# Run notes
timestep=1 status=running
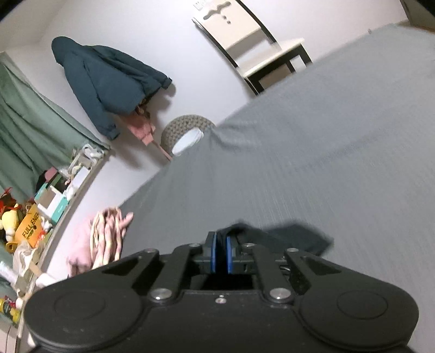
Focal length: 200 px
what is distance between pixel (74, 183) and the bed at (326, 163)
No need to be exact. roughly 106 cm
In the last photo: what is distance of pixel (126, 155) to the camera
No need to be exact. Approximately 129 cm.
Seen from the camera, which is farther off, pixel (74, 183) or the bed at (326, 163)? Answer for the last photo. Pixel (74, 183) is further.
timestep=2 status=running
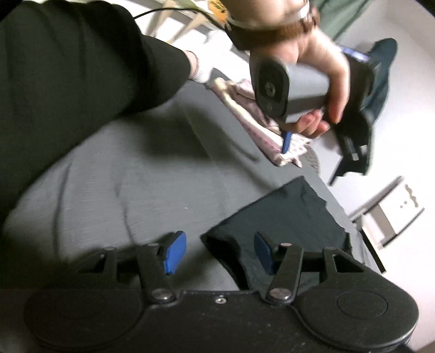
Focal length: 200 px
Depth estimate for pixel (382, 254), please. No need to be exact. The depth is 105 cm.
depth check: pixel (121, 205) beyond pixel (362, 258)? No.
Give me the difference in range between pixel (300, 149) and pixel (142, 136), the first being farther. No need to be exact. Close to 17 cm.
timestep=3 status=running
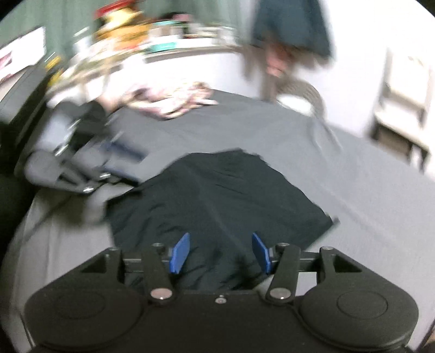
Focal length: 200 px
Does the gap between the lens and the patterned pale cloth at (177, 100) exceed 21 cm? Yes.
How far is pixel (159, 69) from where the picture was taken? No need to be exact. Around 80 cm.
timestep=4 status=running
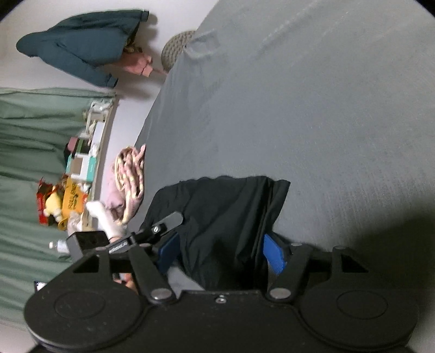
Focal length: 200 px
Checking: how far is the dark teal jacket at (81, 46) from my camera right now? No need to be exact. Maybe 69 cm.
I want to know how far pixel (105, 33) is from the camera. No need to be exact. Estimated at 74 cm.
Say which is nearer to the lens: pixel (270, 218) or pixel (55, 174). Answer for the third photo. That's pixel (55, 174).
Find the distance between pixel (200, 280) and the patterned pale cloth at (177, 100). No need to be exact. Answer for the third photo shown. Just about 41 cm.
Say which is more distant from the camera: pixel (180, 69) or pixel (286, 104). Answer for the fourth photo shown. Pixel (180, 69) is the more distant one.
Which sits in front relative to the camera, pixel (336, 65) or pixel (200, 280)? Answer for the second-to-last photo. It looks like pixel (200, 280) is nearer.
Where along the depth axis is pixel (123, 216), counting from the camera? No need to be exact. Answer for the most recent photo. Roughly 52 cm from the viewpoint.
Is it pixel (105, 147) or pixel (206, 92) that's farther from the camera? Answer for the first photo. The more distant is pixel (206, 92).
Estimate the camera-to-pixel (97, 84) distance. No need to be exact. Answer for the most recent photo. I'd estimate 84 cm.
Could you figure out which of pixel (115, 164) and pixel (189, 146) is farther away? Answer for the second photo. Pixel (189, 146) is more distant.
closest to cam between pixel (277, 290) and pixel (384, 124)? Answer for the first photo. pixel (277, 290)
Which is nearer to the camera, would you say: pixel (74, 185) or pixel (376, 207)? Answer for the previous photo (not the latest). Pixel (74, 185) is the nearer one.
